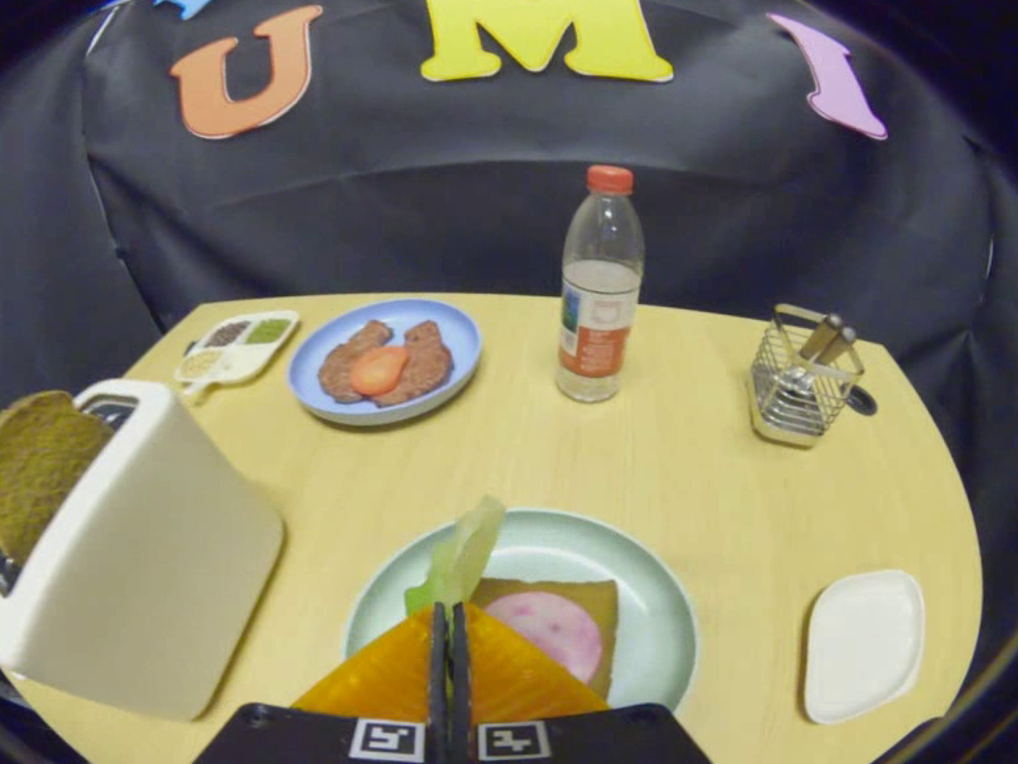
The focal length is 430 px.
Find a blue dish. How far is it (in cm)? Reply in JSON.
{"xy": [401, 312], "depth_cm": 49.9}
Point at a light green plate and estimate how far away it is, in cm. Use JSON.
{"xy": [559, 545], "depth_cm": 25.9}
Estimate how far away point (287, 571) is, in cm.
28.4
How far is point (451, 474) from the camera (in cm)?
33.8
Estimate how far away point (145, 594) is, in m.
0.16
